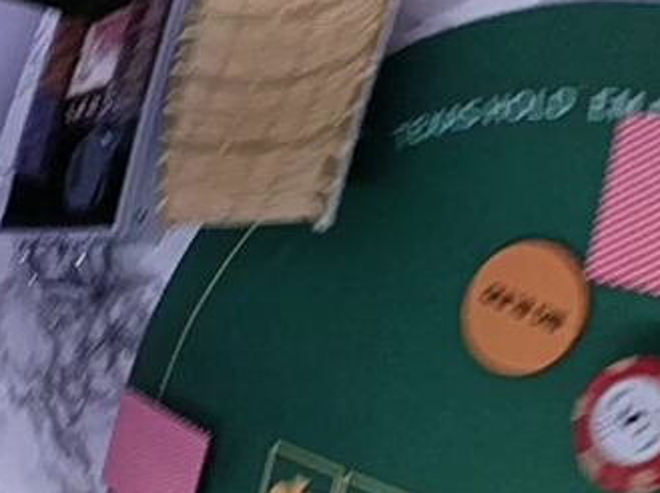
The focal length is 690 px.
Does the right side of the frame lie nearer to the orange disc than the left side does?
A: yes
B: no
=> A: yes
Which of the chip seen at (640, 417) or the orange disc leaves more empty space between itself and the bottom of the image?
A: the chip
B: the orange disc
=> B: the orange disc
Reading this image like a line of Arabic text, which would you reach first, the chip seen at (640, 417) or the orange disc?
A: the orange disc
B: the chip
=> B: the chip
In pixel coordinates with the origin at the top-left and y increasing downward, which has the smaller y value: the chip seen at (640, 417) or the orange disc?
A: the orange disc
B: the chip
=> A: the orange disc
